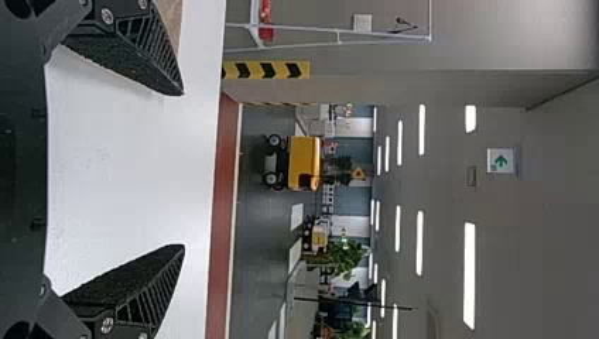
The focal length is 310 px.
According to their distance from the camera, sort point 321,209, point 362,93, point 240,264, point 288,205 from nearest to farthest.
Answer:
point 362,93 < point 240,264 < point 288,205 < point 321,209

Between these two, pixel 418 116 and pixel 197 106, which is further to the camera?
pixel 418 116

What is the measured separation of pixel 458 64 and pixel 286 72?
1186 mm

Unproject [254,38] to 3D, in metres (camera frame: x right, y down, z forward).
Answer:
(-0.326, -0.860, 2.032)

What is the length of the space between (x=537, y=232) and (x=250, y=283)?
3.051m

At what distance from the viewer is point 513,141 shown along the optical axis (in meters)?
2.997

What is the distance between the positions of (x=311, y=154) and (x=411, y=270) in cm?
450.3

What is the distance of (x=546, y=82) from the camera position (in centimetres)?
215.5

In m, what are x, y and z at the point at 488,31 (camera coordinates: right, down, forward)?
(1.230, -0.913, 2.032)

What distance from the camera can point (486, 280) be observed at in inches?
136.05

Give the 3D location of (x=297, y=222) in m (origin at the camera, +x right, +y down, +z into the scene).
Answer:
(-0.169, 1.367, 7.742)

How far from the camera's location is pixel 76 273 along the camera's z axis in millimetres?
316

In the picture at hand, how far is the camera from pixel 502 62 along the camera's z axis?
201.6 centimetres

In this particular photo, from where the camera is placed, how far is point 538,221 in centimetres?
257.1

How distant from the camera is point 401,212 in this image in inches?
336.08

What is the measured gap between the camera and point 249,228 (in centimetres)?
367.7

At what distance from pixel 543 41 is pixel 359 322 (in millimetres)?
12834

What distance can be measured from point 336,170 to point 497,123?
9363 mm

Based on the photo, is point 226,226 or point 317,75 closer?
point 317,75

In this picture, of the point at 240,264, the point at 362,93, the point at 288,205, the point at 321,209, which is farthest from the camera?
the point at 321,209

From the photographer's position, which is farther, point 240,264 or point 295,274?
point 295,274

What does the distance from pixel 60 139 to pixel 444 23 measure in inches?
92.15

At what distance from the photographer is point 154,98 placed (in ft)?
1.412
